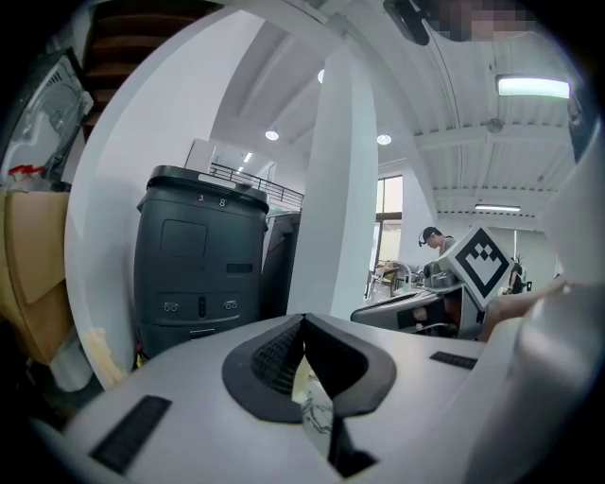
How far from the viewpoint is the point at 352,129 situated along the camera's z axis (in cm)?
42.5

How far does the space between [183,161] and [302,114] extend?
173.98 inches

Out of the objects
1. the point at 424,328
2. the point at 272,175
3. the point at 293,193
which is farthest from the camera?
the point at 293,193

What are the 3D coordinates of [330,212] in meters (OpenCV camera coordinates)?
(0.095, -0.104, 0.474)

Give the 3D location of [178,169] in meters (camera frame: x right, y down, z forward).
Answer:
(-0.386, -0.228, 0.331)

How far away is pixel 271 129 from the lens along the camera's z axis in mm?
4349

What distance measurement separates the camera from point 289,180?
5901 millimetres

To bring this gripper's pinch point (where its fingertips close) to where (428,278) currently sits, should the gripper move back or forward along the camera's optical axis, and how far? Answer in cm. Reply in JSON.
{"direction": "forward", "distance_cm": 3.6}

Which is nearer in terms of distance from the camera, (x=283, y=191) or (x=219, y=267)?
(x=219, y=267)

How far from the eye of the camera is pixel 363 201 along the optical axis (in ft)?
1.543

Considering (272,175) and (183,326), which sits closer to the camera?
(183,326)

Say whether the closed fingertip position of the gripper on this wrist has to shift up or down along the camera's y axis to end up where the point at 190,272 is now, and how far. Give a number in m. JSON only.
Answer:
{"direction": "down", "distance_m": 0.054}

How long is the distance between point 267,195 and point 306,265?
12.92 inches

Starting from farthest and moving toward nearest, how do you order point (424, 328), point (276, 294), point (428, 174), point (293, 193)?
point (293, 193), point (428, 174), point (276, 294), point (424, 328)

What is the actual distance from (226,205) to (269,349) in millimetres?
551

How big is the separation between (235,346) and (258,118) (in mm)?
5863

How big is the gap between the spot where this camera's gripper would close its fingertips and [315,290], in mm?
400

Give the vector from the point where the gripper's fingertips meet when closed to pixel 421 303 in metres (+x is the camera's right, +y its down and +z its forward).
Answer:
(0.114, 0.010, 0.005)

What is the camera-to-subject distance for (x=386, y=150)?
432.5 centimetres

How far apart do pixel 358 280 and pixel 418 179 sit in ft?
9.551

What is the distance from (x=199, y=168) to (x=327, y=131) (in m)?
1.540

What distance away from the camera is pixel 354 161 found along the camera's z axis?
17.03 inches

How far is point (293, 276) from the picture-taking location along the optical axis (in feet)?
2.007

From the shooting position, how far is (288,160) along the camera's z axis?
551.7cm

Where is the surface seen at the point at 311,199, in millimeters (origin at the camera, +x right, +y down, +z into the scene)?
(38, -176, 571)

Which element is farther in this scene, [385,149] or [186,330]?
[385,149]

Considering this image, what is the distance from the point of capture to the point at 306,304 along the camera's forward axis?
0.518 m
